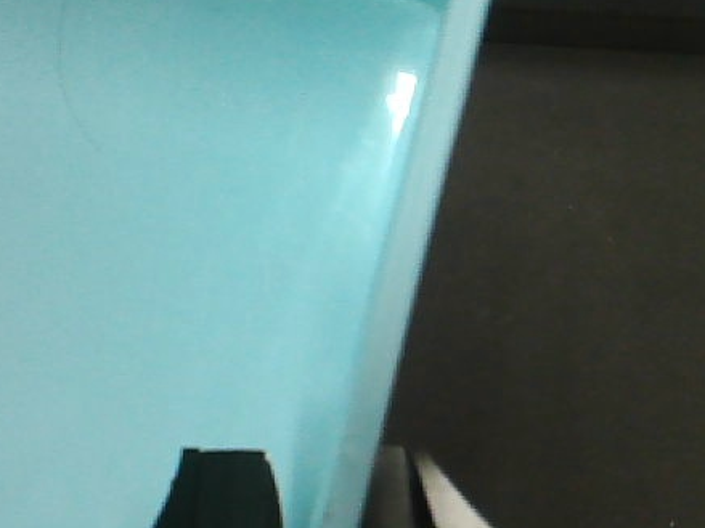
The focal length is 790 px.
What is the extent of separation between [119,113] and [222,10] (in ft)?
0.13

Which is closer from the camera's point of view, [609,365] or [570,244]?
[609,365]

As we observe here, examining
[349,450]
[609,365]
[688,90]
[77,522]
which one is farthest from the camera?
[688,90]

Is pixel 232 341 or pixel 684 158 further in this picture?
pixel 684 158

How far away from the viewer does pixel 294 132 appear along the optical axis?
200 mm

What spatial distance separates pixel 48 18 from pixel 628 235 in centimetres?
53.4

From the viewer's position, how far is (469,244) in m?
0.65

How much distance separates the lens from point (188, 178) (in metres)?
0.20

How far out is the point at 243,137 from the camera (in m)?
0.20

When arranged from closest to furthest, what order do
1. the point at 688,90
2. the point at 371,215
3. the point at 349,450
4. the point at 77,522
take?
the point at 349,450 < the point at 77,522 < the point at 371,215 < the point at 688,90

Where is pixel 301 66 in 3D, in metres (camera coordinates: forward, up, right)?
(0.205, 0.051, -0.013)

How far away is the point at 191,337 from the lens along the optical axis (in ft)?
0.60

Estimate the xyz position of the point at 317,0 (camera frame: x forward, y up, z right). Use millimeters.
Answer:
(209, 69, -9)

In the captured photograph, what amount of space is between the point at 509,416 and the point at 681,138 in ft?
1.07

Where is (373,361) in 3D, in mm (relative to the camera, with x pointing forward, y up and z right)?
(116, -14, 3)

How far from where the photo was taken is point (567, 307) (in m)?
0.60

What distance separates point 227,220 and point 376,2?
6.9 centimetres

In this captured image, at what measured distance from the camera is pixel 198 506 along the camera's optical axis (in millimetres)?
95

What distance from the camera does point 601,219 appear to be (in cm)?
66.2

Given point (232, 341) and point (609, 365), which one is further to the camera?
point (609, 365)

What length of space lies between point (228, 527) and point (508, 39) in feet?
2.54

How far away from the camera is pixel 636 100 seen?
754mm

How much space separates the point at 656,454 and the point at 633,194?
24.2 cm
